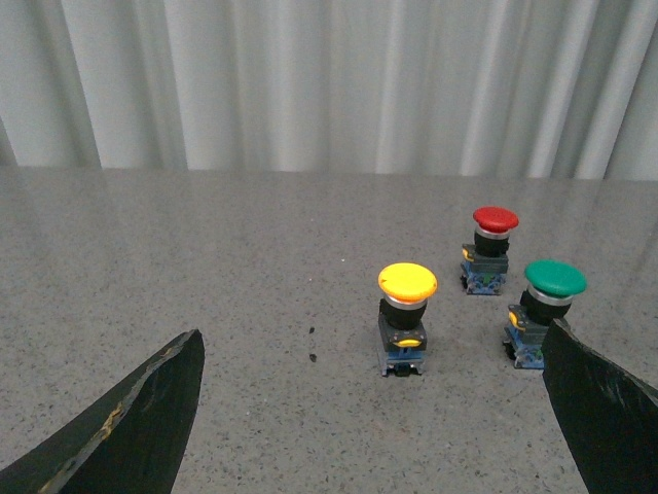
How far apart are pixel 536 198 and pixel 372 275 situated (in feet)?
1.115

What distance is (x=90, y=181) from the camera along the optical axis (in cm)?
62.2

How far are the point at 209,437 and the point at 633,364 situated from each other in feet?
1.030

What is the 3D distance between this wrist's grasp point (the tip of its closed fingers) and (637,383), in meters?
0.056

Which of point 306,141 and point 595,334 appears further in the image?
point 306,141

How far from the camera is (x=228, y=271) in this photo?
16.31 inches

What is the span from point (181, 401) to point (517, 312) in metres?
0.269

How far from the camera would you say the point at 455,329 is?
34.4cm

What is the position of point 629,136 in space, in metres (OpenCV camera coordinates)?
(0.488, -0.189, 0.658)

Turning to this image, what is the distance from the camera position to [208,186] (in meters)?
0.612

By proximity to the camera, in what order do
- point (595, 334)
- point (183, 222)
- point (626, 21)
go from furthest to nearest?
point (626, 21) > point (183, 222) > point (595, 334)

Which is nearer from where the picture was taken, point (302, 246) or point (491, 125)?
point (302, 246)

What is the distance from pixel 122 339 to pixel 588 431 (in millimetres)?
327

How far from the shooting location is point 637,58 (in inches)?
23.41

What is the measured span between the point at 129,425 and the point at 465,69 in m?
0.679

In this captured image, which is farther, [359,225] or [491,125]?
[491,125]

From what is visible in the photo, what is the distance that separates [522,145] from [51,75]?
0.772m

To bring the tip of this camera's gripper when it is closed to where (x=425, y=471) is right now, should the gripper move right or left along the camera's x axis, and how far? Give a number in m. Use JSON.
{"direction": "right", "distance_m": 0.047}

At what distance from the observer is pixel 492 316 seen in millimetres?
359

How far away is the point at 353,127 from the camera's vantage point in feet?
2.196

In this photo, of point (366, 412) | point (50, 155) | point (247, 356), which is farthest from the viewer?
point (50, 155)

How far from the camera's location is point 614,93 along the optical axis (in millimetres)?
621

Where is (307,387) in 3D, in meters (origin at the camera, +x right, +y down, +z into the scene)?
(-0.014, 0.094, 0.286)

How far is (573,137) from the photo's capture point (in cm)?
67.0

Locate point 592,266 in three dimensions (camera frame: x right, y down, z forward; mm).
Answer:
(283, 14, 436)

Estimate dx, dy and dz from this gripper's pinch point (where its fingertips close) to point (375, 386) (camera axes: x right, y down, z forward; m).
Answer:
(0.024, 0.073, 0.187)

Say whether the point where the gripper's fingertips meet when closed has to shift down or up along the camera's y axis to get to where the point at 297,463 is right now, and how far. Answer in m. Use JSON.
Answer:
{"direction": "down", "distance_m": 0.101}
